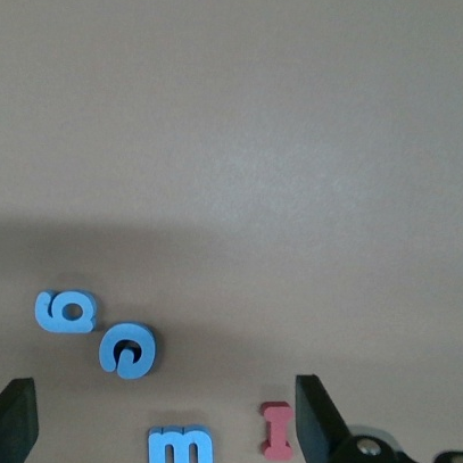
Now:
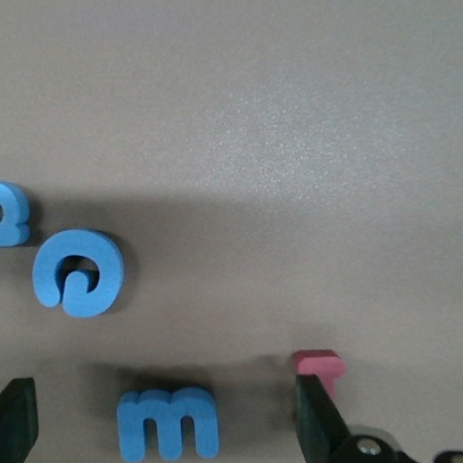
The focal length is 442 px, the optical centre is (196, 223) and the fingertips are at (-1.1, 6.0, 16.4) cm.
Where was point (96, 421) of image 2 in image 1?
[133, 446]
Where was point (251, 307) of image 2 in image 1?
[236, 373]
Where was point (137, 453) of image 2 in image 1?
out of view
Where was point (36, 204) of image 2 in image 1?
[102, 305]
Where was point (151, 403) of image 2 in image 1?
[170, 434]
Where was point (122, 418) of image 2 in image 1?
[151, 443]
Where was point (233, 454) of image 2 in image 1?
out of view
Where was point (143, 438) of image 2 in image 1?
[164, 457]
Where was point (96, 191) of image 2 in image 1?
[140, 298]
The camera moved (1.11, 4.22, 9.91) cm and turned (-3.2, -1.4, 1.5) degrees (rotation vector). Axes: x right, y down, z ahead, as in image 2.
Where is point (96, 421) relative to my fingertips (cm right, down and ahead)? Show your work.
Same point in image 1: (133, 446)
Lens distortion: small
With the camera's turn undone = (133, 446) rotated by (3.2, 1.4, -1.5) degrees = (151, 417)
Disparity in x = 151 - 96 = 55 px
Pixels from centre = 151 - 196 = -45 px
Depth = (focal length · move right - pixels from centre · move ahead) / disparity = (442 · 1.11 - (-45) · 9.91) / 55 = (490.62 - (-445.95)) / 55 = 936.57 / 55 = 17.0 cm
Right of the camera = (x - centre x) · depth / focal length = (96 - 196) · 17.0 / 442 = -3.8 cm
Down from the camera = (y - centre y) · depth / focal length = (421 - 223) · 17.0 / 442 = 7.6 cm
Offset = (right, down, depth) - fingertips = (-3.8, 7.6, 17.0) - (-1.1, 6.0, 16.4) = (-2.7, 1.6, 0.6) cm
Between the fingers? maybe
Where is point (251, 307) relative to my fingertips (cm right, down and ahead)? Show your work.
Same point in image 1: (236, 373)
Lens distortion: small
With the camera's turn undone = (236, 373) rotated by (3.2, 1.4, -1.5) degrees = (250, 345)
Disparity in y = 345 - 307 = 38 px
Pixels from centre = 345 - 223 = 122 px
Depth = (focal length · move down - pixels from centre · move ahead) / disparity = (442 · 4.22 - 122 · 9.91) / 38 = (1865.24 - 1209.02) / 38 = 656.22 / 38 = 17.3 cm
Right of the camera = (x - centre x) · depth / focal length = (251 - 196) · 17.3 / 442 = 2.2 cm
Down from the camera = (y - centre y) · depth / focal length = (307 - 223) · 17.3 / 442 = 3.3 cm
Offset = (right, down, depth) - fingertips = (2.2, 3.3, 17.3) - (-1.1, 6.0, 16.4) = (3.3, -2.7, 0.9) cm
Between the fingers? no
